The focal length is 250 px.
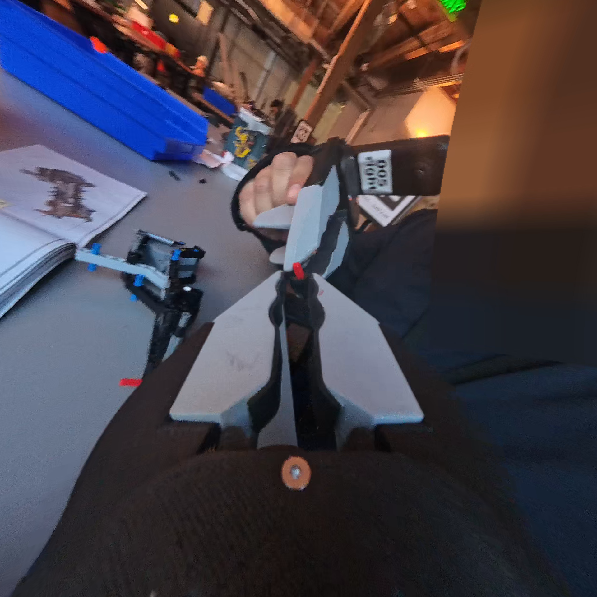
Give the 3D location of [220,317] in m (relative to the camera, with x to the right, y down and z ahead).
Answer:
(-0.030, 0.007, 0.097)

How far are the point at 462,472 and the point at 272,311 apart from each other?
0.240ft

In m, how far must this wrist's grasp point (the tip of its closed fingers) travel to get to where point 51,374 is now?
0.163

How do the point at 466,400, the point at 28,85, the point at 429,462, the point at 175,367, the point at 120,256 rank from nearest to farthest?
the point at 429,462
the point at 175,367
the point at 466,400
the point at 120,256
the point at 28,85

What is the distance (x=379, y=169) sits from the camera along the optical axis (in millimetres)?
231

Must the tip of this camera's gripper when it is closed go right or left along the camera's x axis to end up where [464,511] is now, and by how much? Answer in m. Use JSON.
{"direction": "right", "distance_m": 0.030}

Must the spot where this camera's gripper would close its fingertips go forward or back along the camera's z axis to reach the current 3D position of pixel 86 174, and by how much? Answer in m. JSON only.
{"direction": "forward", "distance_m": 0.181}

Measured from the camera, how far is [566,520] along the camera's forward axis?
16.0cm

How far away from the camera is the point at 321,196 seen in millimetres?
164

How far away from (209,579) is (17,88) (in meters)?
0.701

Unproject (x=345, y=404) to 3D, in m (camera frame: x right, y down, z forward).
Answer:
(0.013, 0.028, 0.067)

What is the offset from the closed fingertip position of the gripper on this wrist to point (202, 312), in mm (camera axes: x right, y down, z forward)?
(-101, 30, 112)

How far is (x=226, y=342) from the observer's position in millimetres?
86

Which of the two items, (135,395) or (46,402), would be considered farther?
(46,402)

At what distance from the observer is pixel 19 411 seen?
0.440 feet

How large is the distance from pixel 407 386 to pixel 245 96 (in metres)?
5.135

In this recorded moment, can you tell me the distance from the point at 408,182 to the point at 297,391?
280 mm

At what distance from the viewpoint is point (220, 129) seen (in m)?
1.308

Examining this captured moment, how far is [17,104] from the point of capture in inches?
14.70

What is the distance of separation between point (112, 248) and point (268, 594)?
310mm

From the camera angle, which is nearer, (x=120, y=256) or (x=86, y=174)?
(x=120, y=256)

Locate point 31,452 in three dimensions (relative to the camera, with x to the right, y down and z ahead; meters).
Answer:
(-0.134, 0.077, 0.126)

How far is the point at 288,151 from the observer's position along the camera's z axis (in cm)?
21.9

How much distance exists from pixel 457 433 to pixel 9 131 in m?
0.531

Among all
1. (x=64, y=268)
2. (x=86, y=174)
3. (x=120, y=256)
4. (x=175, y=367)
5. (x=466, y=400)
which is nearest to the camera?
(x=175, y=367)

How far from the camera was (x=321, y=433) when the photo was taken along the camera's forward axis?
0.938 ft
